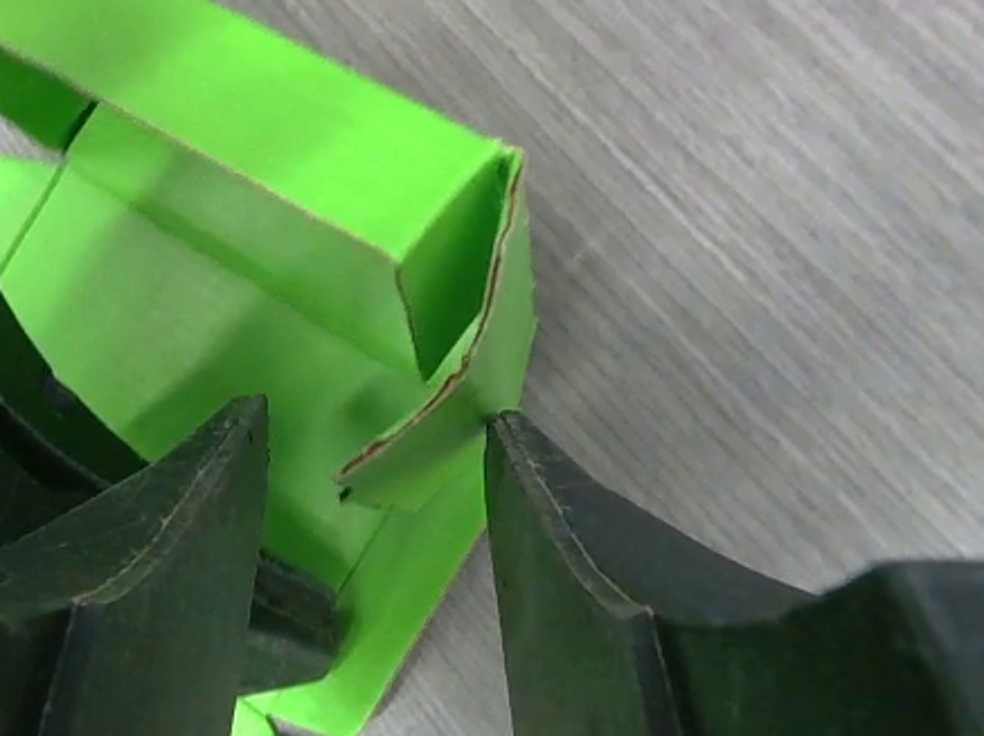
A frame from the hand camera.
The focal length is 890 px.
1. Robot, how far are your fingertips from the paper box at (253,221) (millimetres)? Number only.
63
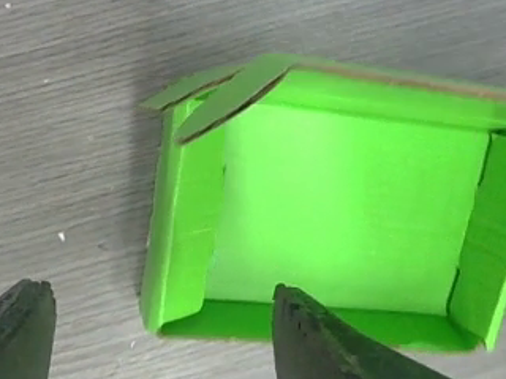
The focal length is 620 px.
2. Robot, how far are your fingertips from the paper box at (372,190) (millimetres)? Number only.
114
